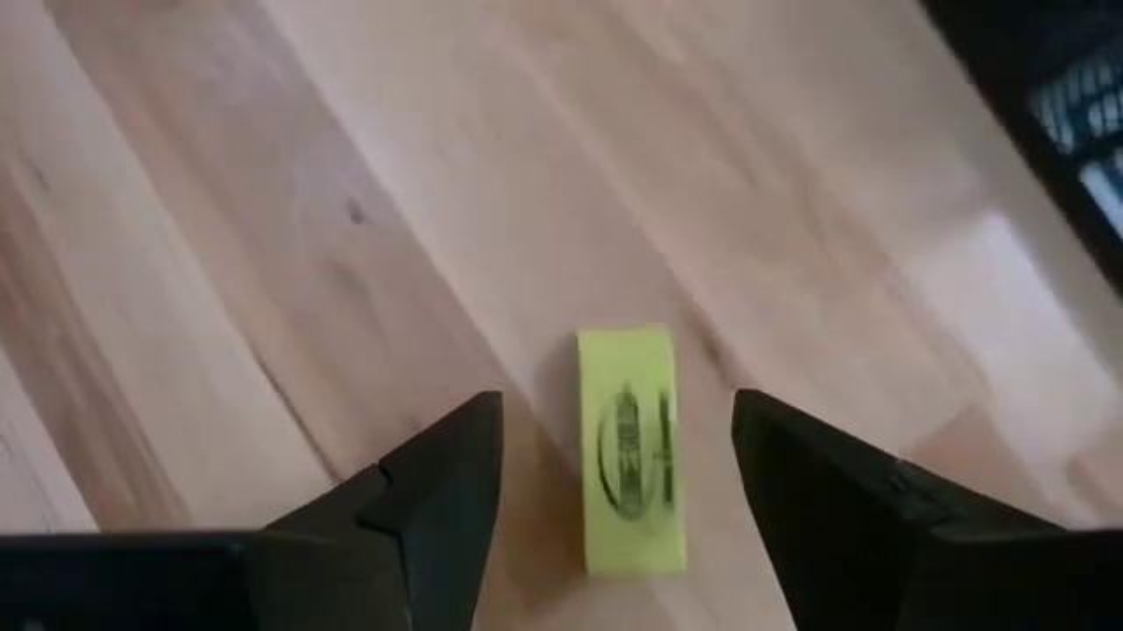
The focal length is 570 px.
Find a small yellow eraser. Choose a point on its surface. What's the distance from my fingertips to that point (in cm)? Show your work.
Where the fingertips would meet: at (627, 414), depth ≈ 10.9 cm
Small yellow eraser: at (629, 404), depth ≈ 11.7 cm
Ahead = object depth - fingertip depth = 11.7 - 10.9 = 0.8 cm
Right of the fingertips ≈ 0.1 cm
Down from the fingertips ≈ -0.1 cm
Straight-line distance = sqrt(ahead^2 + right^2 + down^2) = sqrt(0.8^2 + 0.1^2 + (-0.1)^2) = 0.8 cm
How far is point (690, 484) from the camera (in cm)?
12.1
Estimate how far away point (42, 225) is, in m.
0.127
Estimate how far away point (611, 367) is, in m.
0.119
